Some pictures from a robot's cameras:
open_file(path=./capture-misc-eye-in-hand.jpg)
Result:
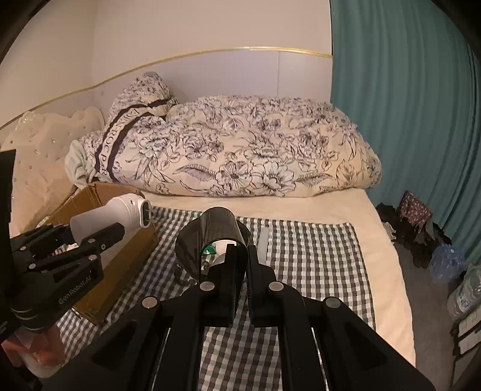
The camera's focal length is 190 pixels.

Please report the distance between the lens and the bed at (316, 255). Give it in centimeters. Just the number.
37.6

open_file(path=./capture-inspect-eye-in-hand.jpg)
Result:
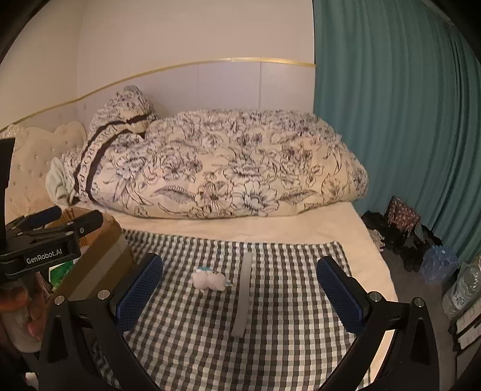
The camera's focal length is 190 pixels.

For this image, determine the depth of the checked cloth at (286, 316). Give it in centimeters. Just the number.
28.9

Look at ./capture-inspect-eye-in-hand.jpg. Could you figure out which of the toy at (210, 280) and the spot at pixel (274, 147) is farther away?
spot at pixel (274, 147)

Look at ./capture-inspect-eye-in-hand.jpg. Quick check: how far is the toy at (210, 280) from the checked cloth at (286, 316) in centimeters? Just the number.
15.9

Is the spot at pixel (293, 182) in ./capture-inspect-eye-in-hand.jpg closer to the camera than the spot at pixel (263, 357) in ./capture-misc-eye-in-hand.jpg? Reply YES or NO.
NO

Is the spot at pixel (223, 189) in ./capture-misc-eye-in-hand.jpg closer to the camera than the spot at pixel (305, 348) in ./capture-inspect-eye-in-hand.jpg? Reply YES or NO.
NO

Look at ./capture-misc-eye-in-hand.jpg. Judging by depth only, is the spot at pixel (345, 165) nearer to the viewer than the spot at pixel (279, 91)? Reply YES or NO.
YES

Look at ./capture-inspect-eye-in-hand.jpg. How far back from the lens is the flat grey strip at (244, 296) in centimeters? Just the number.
33.1

